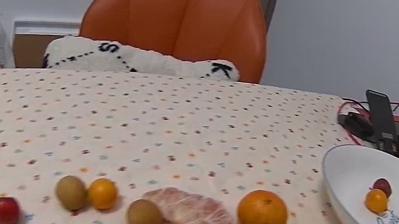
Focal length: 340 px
The distance from the camera to the orange chair at (175, 21) is 83cm.
The kumquat at (102, 193) sits 26cm from the camera.
The dark red fruit at (383, 187) sits 35cm from the camera.
